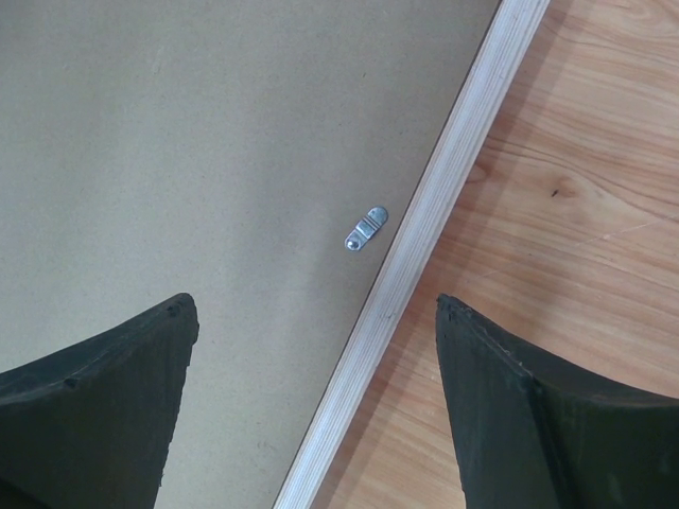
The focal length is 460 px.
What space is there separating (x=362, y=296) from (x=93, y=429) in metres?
0.137

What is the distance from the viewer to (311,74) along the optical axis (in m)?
0.202

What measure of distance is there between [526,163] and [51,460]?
0.595 feet

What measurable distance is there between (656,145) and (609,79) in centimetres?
3.1

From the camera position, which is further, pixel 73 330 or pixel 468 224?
pixel 73 330

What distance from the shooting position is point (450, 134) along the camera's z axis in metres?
0.181

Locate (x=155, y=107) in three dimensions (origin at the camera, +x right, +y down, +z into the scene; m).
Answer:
(-0.092, -0.074, 0.224)

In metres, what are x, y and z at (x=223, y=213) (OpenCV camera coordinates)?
(-0.057, -0.020, 0.222)

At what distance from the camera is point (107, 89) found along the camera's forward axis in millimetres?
230

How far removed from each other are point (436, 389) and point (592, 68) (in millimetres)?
147

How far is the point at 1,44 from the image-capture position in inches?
9.61

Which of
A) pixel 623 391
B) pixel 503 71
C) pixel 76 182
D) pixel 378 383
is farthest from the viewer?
pixel 76 182

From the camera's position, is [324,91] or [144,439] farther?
[324,91]

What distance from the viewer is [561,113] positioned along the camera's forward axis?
0.180 m

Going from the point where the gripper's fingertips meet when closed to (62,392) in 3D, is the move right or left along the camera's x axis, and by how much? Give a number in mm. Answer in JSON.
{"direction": "left", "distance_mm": 38}

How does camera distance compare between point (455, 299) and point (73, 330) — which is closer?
point (455, 299)

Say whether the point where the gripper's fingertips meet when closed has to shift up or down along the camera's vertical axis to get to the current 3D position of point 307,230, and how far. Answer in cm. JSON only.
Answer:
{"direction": "up", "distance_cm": 2.8}

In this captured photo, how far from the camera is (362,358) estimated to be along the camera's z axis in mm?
210

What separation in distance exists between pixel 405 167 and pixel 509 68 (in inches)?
2.15

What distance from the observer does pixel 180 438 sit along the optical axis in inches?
9.68

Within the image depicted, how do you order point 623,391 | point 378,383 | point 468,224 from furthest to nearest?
point 378,383 > point 468,224 > point 623,391

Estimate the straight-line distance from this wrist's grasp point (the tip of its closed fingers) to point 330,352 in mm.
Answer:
74

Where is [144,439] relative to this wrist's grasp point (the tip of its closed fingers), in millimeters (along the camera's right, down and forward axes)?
(-38, 28, -40)

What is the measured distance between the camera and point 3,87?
0.248 m

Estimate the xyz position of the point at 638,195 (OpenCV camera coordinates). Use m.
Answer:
(0.116, -0.023, 0.177)

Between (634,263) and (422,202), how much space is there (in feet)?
0.283

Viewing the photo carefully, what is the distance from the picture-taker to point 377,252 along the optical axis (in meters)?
0.205
